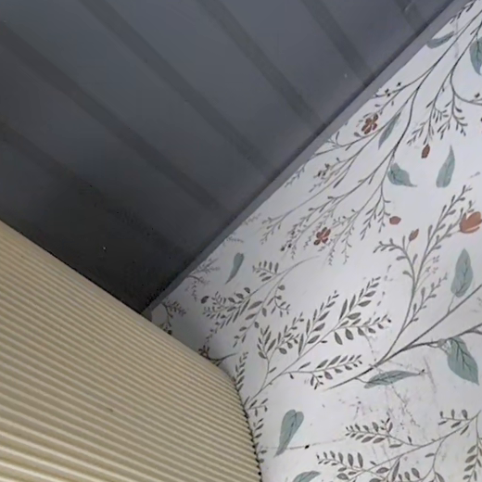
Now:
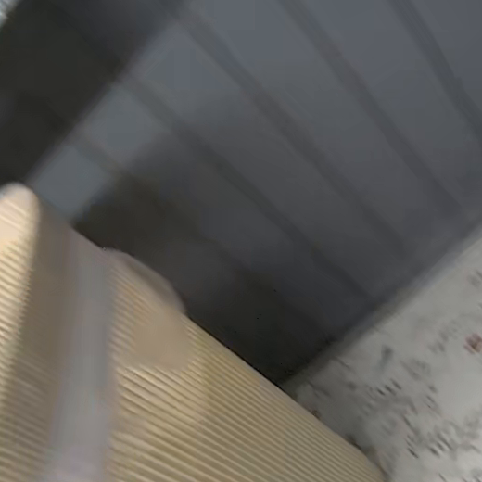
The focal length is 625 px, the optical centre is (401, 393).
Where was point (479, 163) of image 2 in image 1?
[321, 48]
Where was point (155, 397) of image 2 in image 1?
out of view
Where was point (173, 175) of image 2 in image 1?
out of view
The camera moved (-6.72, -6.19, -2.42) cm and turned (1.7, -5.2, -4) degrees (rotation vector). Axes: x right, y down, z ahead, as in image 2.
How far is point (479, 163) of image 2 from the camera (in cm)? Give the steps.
Same point in image 1: (321, 48)
Lens distortion: small, but non-square pixels can throw off triangulation
Depth by eye ≈ 53.3 cm
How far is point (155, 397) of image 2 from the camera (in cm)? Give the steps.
Same point in image 1: out of view, so can't triangulate
Depth by eye ≈ 28.6 cm
